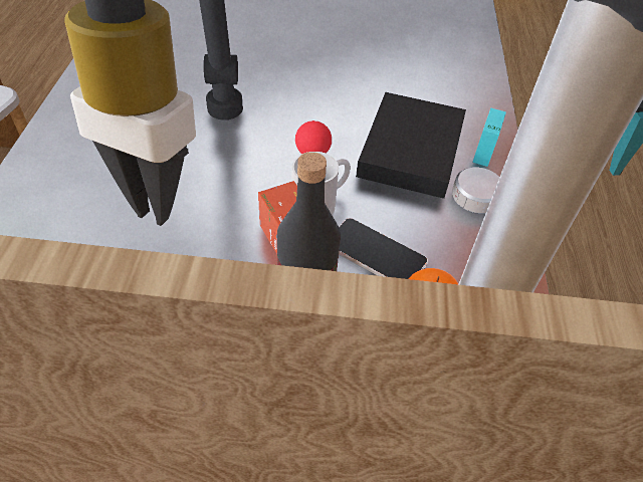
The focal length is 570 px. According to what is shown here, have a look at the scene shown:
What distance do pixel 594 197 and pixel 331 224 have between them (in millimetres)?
1536

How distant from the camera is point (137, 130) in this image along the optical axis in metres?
0.444

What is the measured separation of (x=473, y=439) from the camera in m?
0.276

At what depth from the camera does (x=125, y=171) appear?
0.505 m

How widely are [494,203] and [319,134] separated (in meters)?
0.632

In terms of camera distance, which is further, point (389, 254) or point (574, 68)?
point (389, 254)

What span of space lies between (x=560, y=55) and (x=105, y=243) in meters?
0.760

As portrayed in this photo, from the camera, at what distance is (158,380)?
10.28 inches

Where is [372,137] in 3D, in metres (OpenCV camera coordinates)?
(0.091, -0.187, 1.032)

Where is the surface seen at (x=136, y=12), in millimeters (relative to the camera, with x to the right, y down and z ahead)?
(-132, -163, 408)

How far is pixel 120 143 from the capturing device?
46.3cm

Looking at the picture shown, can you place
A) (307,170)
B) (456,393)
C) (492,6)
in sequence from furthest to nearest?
(492,6), (307,170), (456,393)

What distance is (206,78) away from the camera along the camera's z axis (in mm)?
1040

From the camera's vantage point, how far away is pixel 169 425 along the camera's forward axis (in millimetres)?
301

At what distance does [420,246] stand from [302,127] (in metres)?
0.297

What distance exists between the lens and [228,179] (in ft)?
3.287

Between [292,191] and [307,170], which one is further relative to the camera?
[292,191]

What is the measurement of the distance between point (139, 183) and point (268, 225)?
367mm

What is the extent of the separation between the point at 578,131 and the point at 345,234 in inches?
24.20

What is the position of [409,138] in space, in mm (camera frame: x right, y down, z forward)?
(159, -186, 1035)

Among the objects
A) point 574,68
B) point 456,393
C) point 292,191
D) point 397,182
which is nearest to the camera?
point 456,393

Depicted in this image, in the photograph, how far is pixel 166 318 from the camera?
21.9 cm

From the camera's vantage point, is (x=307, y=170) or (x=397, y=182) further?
(x=397, y=182)
